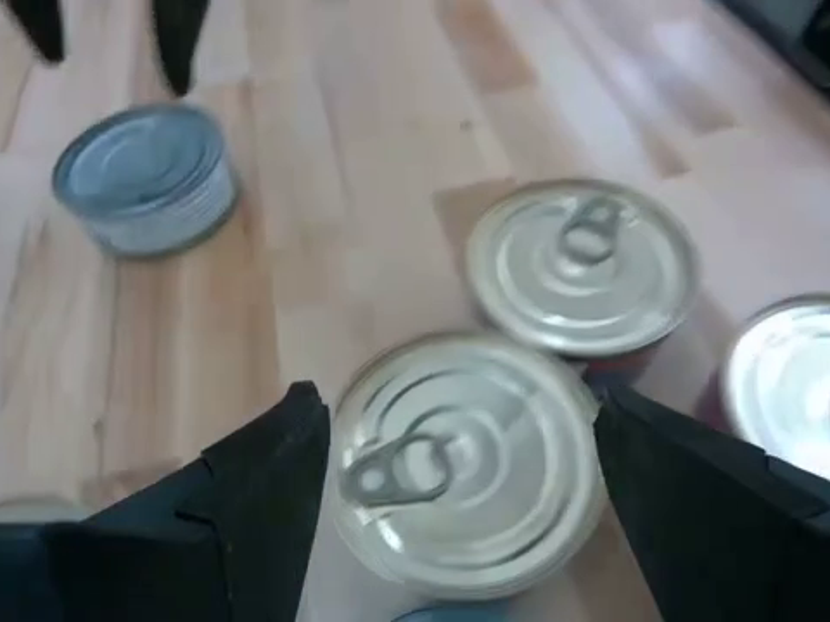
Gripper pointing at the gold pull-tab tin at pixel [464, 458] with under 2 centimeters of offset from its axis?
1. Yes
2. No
2
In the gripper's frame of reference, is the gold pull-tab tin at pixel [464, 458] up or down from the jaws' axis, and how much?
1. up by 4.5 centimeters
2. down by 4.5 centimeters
2
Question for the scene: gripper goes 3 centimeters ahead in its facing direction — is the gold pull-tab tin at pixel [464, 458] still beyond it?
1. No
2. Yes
2
